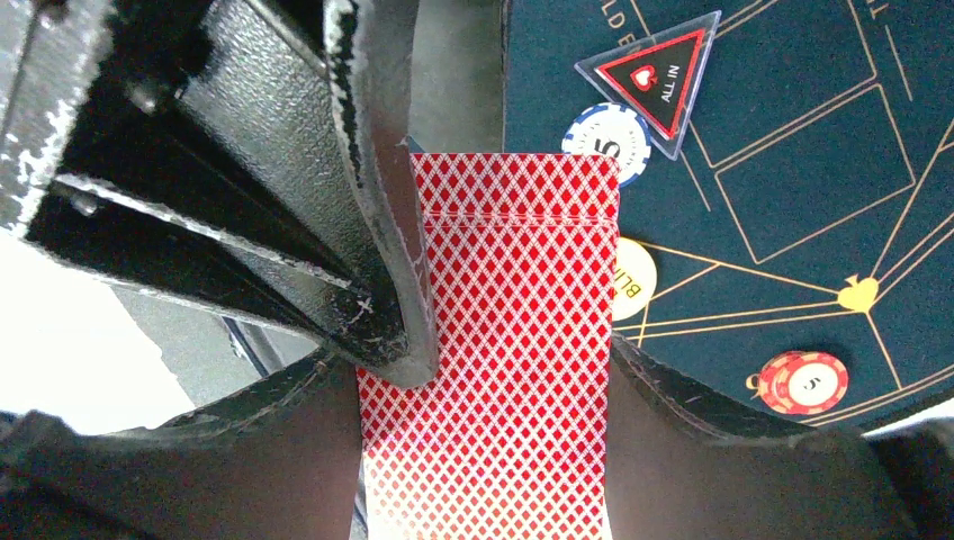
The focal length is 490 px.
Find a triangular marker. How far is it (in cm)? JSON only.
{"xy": [644, 73], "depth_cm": 24.0}
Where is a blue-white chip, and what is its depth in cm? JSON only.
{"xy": [608, 132], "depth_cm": 22.8}
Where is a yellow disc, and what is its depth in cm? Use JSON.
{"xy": [633, 278], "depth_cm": 27.7}
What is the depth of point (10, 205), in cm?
6.8
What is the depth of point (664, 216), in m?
0.271
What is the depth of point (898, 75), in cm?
24.2
